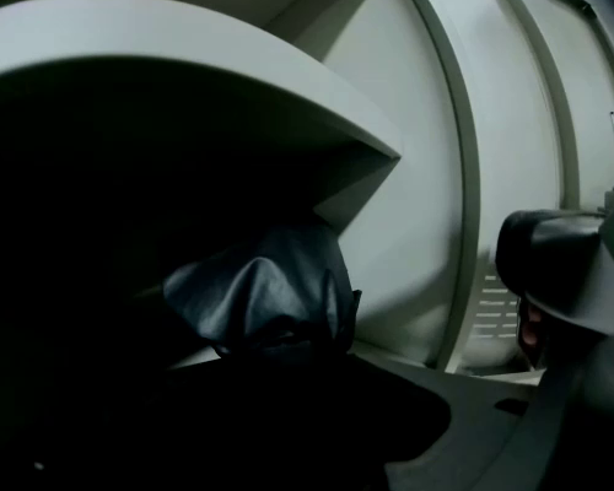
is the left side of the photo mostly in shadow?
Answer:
yes, it's very dark there
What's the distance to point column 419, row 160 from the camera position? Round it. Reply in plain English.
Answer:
13 centimetres, roughly.
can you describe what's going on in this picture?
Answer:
it's a dim, wide-angle view of pale panels with raised ridges and a deep, dark recess on the left. a crumpled, shiny dark item sits near the middle, partly in shadow. another dark, glossy shape pokes in from the right edge.
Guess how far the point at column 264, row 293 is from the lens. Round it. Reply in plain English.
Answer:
9 centimetres or so.
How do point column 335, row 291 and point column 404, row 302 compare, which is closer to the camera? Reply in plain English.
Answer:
That would be point column 335, row 291.
